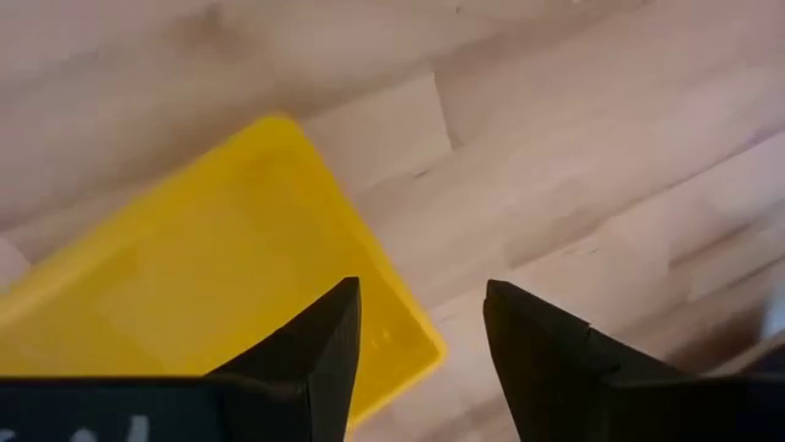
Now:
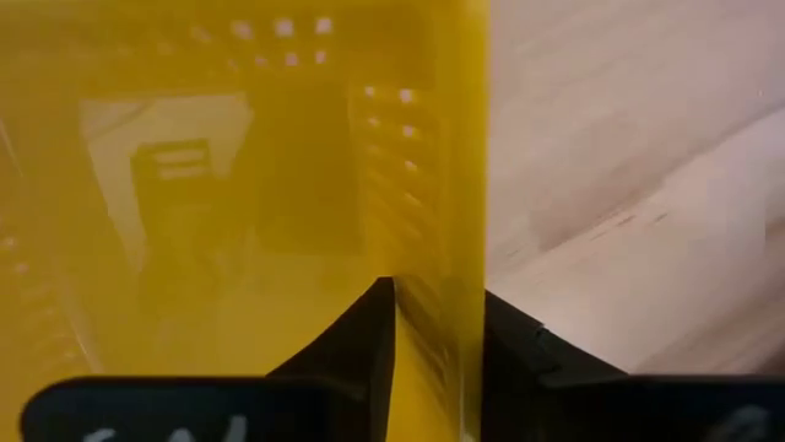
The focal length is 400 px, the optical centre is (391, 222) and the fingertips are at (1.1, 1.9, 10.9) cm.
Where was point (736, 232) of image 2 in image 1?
[650, 262]
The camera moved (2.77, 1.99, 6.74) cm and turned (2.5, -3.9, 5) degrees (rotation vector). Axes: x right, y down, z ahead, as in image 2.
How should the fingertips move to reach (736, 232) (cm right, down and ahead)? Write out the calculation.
Match in image 1: (650, 262)
Lens distortion: small
Without the rotation = (650, 262) rotated by (-2.5, 3.9, -5) degrees = (695, 257)
Parallax in x = 695 − 736 = -41 px
Pixels from centre = 695 − 391 = 304 px
Depth = (focal length × move right − pixels from centre × move ahead) / parallax = (400 × 2.77 − 304 × 6.74) / (-41) = (1108 − 2048.96) / (-41) = -940.96 / (-41) = 23.0 cm
Right of the camera ≈ 20.2 cm
Down from the camera ≈ 0.6 cm
Offset = (right, down, depth) − fingertips = (20.2, 0.6, 23.0) − (1.1, 1.9, 10.9) = (19.1, -1.3, 12.1) cm
Is that point where the fingertips would close? no
